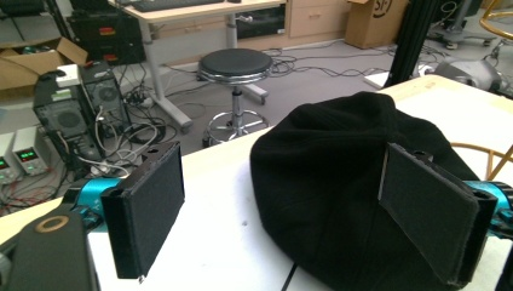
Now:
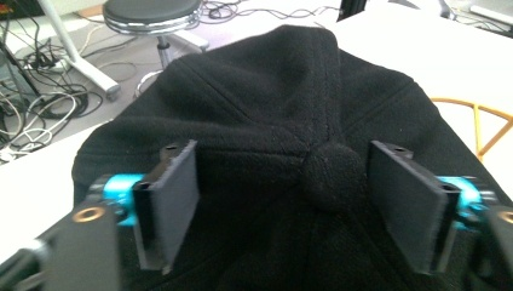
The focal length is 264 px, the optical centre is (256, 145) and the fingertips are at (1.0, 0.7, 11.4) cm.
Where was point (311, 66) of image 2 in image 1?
[383, 109]
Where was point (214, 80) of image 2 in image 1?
[329, 115]
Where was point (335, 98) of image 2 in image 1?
[396, 123]
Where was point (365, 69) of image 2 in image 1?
[409, 118]
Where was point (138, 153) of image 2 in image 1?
[291, 145]
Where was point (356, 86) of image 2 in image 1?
[404, 124]
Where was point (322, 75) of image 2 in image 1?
[389, 113]
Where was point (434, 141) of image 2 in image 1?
[447, 157]
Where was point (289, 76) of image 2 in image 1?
[370, 114]
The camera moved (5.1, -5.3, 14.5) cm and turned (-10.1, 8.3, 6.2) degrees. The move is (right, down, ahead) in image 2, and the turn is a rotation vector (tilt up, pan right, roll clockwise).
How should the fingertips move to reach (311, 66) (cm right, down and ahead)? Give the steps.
In image 1: (383, 109)
Lens distortion: small, but there's too little parallax to triangulate reliably
Depth by eye ≈ 13.5 cm
Right of the camera = (x − centre x) × depth / focal length = (311 − 256) × 13.5 / 264 = 2.8 cm
Down from the camera = (y − centre y) × depth / focal length = (66 − 145) × 13.5 / 264 = -4.0 cm
From the fingertips = (right, down, depth) − fingertips = (2.8, -4.0, 13.5) − (1.0, 0.7, 11.4) = (1.8, -4.7, 2.1) cm
Between the fingers? no
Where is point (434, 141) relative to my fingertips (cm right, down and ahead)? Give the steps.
In image 1: (447, 157)
Lens distortion: small
Without the rotation = (447, 157) rotated by (10.1, -8.3, -6.2) degrees = (394, 94)
Disparity in y = 94 − 141 = -47 px
Pixels from centre = 94 − 145 = -51 px
Depth = (focal length × move down − pixels from centre × move ahead) / disparity = (264 × (-5.3) − (-51) × 14.5) / (-47) = (-1399.2 − (-739.5)) / (-47) = -659.7 / (-47) = 14.0 cm
Right of the camera ≈ 9.6 cm
Down from the camera ≈ -0.2 cm
From the fingertips = (right, down, depth) − fingertips = (9.6, -0.2, 14.0) − (1.0, 0.7, 11.4) = (8.6, -0.9, 2.6) cm
Between the fingers? no
